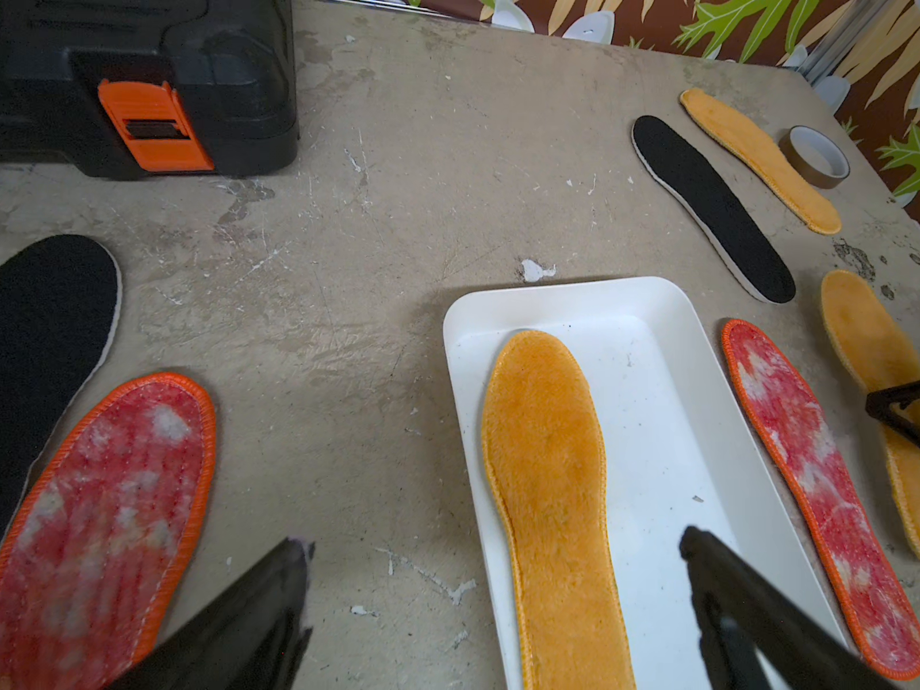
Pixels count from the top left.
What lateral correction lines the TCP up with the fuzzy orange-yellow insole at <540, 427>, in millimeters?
right 23

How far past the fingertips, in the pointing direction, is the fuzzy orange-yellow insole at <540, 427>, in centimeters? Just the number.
13.4

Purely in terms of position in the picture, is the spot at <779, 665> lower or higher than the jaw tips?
lower

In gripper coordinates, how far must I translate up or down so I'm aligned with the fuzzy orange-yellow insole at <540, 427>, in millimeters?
down 71

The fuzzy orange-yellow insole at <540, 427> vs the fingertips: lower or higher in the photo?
higher

